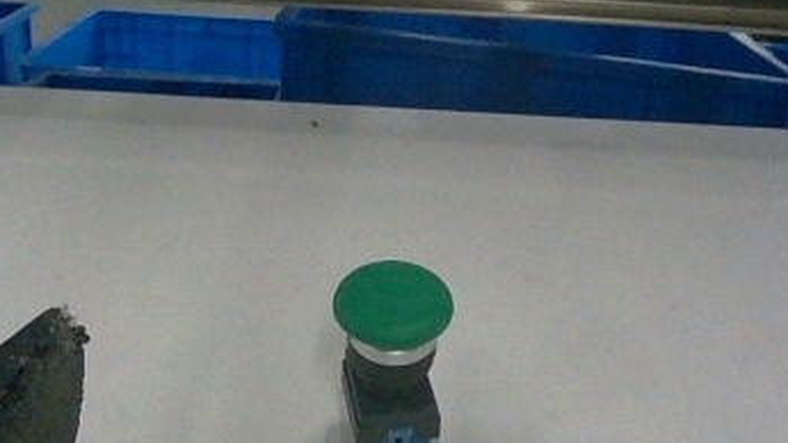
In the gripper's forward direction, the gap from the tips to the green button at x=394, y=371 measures 0.137 m.
